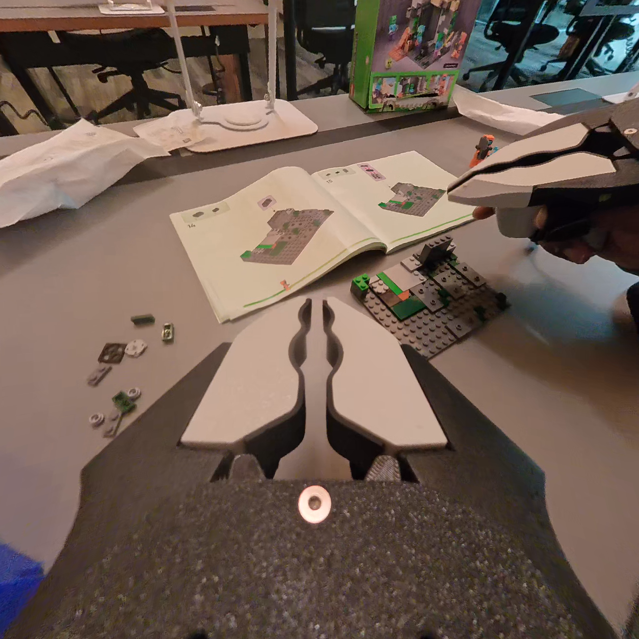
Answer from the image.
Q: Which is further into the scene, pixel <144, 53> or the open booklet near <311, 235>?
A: pixel <144, 53>
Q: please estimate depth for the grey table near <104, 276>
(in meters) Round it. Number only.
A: 0.26
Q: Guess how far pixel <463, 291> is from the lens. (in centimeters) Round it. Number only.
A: 27
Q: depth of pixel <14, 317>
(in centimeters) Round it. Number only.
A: 23
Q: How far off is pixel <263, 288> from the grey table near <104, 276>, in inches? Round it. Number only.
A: 6
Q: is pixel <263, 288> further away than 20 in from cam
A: nope
